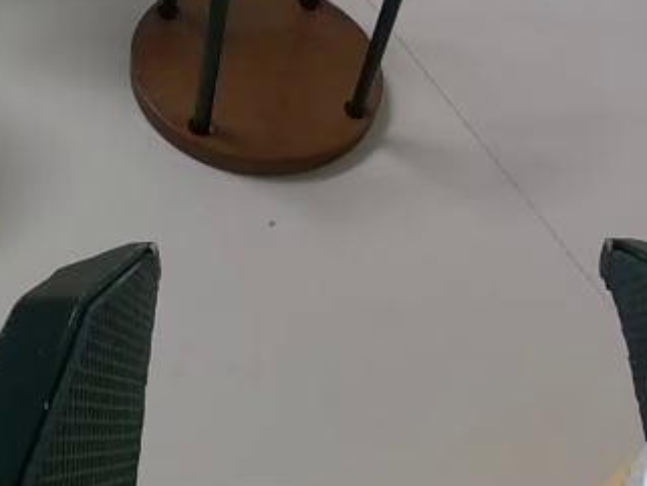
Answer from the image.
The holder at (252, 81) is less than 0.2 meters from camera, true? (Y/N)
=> N.
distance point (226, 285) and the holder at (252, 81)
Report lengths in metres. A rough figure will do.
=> My estimate is 0.09 meters.
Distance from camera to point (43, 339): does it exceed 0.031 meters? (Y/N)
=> Y.
